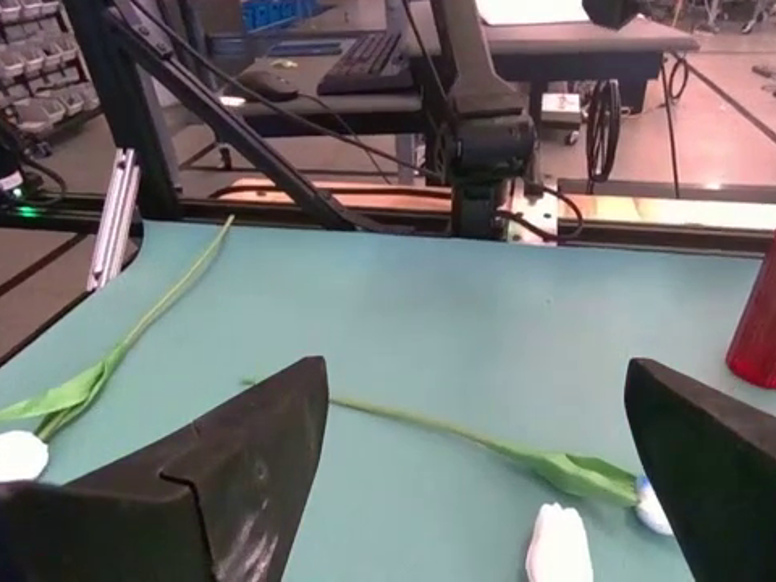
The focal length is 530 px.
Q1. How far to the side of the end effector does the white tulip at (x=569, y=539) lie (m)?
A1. Right by 0.060 m.

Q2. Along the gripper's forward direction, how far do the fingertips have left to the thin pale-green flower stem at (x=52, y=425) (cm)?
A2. 21.0 cm.

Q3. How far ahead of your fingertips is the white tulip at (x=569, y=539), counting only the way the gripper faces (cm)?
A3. 10.8 cm.

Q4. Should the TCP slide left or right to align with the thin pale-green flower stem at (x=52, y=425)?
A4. Left.

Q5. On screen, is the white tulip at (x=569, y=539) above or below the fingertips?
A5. Below.

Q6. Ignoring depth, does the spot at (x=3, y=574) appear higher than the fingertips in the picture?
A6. No.

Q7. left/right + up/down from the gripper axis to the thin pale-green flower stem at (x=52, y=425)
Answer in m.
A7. Left by 0.275 m / down by 0.157 m.

